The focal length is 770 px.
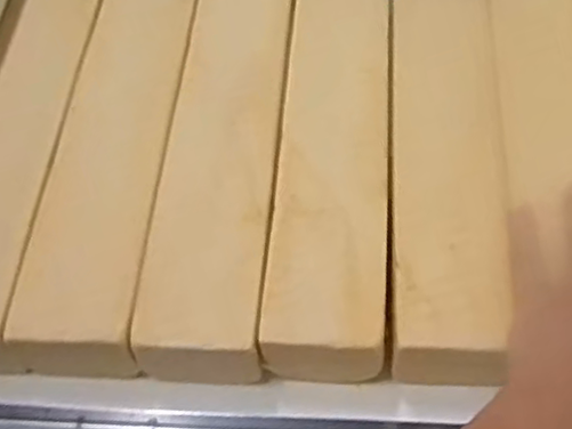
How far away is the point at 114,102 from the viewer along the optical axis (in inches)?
22.94

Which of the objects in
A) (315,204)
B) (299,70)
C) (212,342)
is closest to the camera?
(212,342)

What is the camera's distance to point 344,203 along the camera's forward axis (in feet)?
1.705

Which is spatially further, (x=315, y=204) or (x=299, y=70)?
(x=299, y=70)

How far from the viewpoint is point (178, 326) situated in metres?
0.473

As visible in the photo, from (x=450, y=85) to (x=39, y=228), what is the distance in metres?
0.310

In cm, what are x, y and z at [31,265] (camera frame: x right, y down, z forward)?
(-16.1, 3.3, 50.3)

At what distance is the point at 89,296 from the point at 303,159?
17.0cm

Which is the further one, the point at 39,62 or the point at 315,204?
the point at 39,62

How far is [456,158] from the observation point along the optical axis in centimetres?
54.0

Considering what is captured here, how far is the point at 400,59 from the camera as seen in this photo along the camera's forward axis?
1.968ft

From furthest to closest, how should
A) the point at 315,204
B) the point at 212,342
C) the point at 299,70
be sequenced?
1. the point at 299,70
2. the point at 315,204
3. the point at 212,342

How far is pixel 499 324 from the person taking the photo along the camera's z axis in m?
0.464

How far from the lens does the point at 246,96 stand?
582 millimetres

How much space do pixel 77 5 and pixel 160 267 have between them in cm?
26.0

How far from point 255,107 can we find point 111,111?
0.104 m

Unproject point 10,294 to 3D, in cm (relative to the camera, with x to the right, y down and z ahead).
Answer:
(-17.0, 5.0, 49.2)

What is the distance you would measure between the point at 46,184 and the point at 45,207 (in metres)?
0.019

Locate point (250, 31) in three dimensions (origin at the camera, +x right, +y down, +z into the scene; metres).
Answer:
(-0.027, -0.146, 0.628)

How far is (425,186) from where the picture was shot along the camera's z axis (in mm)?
526

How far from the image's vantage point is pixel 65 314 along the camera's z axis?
475mm

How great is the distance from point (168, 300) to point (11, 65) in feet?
0.788

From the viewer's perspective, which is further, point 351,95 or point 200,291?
point 351,95
